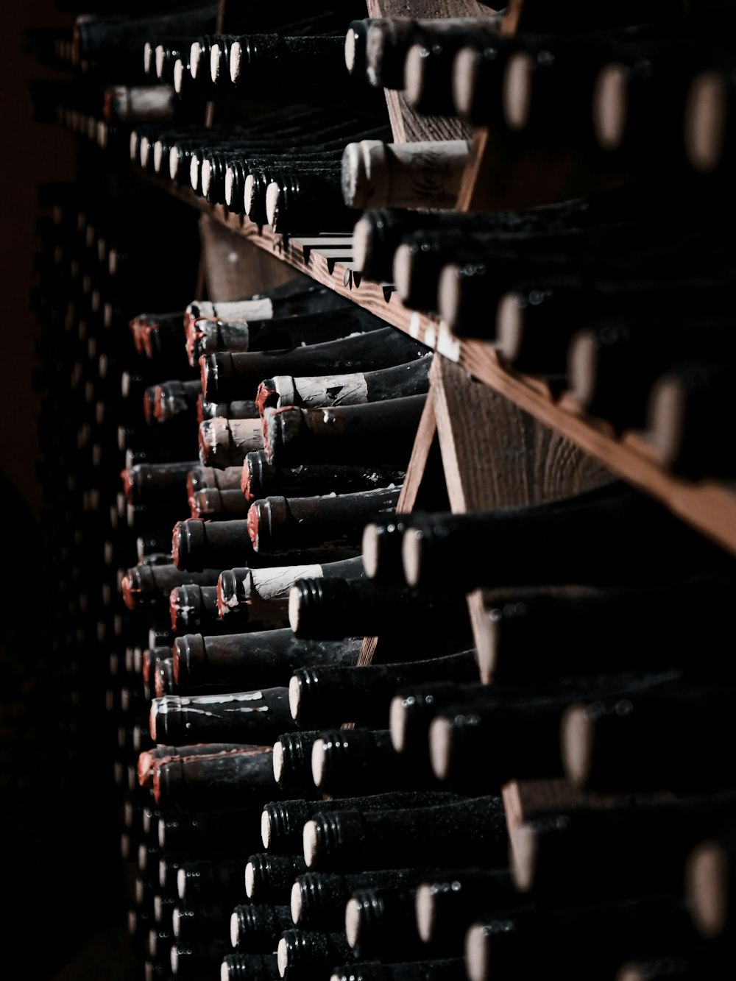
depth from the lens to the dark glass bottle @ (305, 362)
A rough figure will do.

51 in

